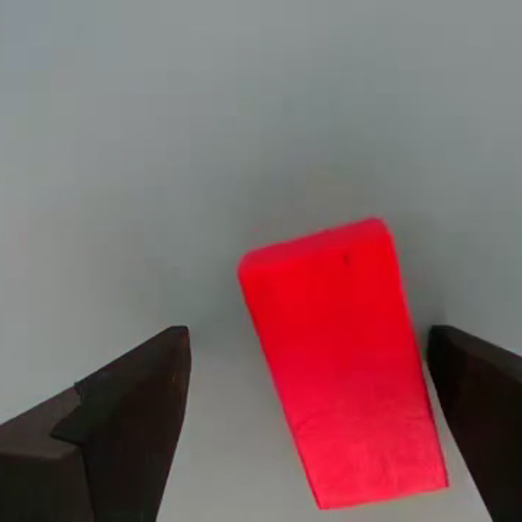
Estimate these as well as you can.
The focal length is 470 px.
Q1. Vertically, in the gripper's view, how far is the bright red bar block near [319, 280] from the jaws' center line?
[1] up 21mm [2] down 21mm
A1. [1]

Q2. how far away is the bright red bar block near [319, 280] from the camera in this shot
[1] 61mm [2] 138mm [3] 206mm [4] 92mm
A2. [4]

Q3. Relative to the gripper, how far over to the left or right is the bright red bar block near [319, 280]? (in mm)
A3. Right 1mm

